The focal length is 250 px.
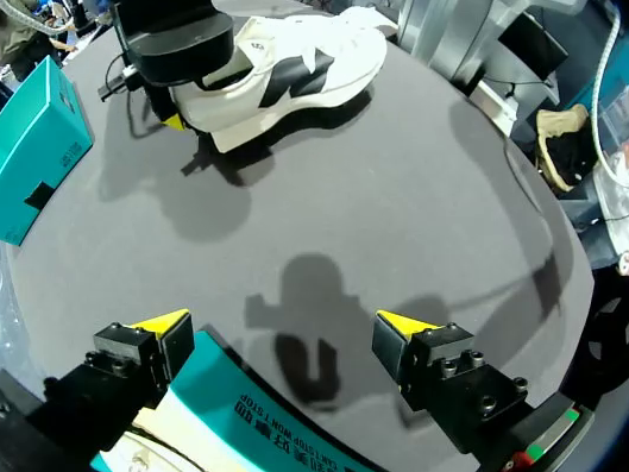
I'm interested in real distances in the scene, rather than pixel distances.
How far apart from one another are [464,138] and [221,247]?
42.7cm

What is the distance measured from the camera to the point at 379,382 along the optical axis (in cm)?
26.3

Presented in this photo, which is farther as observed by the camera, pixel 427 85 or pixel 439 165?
pixel 427 85

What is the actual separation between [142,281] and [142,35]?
28.3cm

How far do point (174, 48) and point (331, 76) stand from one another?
0.204m

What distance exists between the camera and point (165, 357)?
7.4cm

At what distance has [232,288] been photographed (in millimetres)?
279

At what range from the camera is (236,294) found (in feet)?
0.910

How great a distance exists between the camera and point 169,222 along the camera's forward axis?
0.291 m

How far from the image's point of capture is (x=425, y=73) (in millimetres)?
399

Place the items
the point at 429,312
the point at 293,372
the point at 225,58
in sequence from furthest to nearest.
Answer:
the point at 429,312, the point at 293,372, the point at 225,58

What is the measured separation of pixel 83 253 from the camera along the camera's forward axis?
26.5 centimetres

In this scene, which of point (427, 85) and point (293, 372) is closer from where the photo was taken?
point (293, 372)

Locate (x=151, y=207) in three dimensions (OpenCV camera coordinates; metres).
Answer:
(-0.223, -0.038, 0.293)

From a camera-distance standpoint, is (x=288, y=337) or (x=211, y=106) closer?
(x=211, y=106)

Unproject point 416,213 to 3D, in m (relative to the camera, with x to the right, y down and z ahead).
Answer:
(0.138, -0.029, 0.320)

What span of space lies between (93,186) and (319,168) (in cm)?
37.4

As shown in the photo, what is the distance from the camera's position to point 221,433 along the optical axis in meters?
0.125

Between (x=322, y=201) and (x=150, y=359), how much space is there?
27.2 cm

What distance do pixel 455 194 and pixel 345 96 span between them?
21.3 cm

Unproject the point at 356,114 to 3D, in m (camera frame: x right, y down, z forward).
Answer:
(0.067, -0.185, 0.353)

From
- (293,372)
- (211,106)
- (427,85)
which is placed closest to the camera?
(211,106)

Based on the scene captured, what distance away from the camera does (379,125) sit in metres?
0.351
